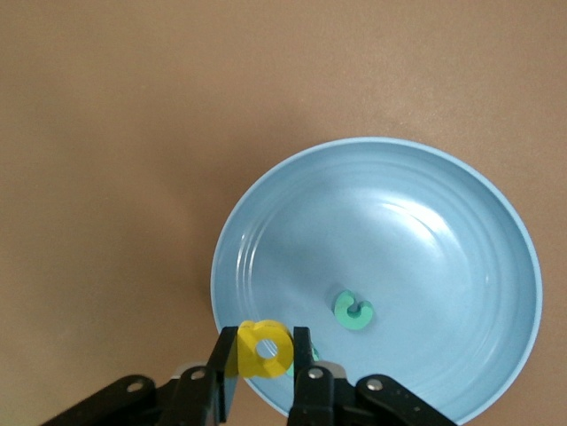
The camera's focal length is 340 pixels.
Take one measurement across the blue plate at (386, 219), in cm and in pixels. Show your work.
Physical size ≈ 18.7 cm
Edges: (238, 202), (538, 324)
Apparent size = √((538 − 238)² + (324 − 202)²) = 324 px
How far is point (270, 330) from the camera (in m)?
0.139
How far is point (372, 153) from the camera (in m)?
0.205
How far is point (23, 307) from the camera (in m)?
0.290
